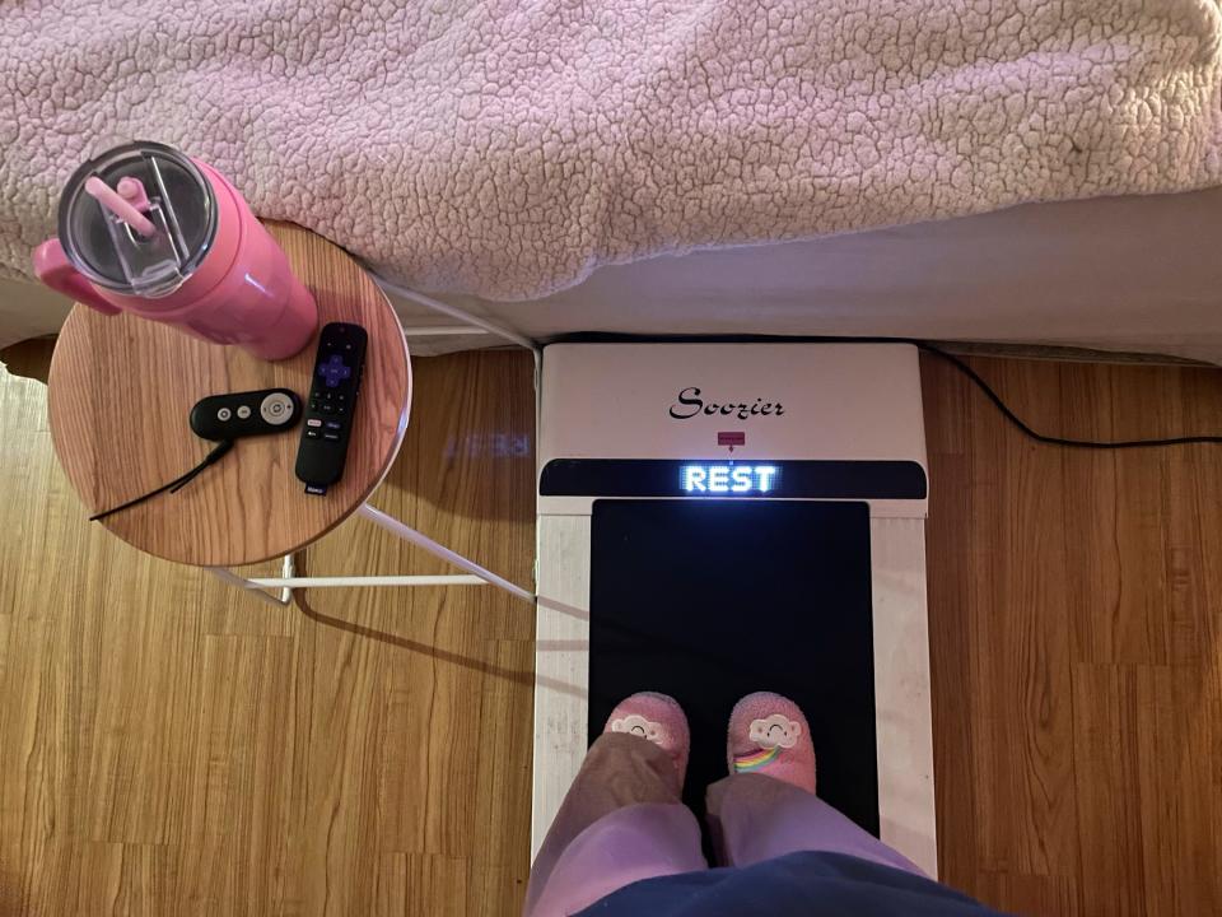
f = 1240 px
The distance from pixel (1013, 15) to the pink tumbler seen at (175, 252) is 63.9 centimetres.
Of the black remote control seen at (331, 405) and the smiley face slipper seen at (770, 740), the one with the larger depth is the smiley face slipper.
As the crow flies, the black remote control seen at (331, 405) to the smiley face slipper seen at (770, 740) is 55.3 centimetres.
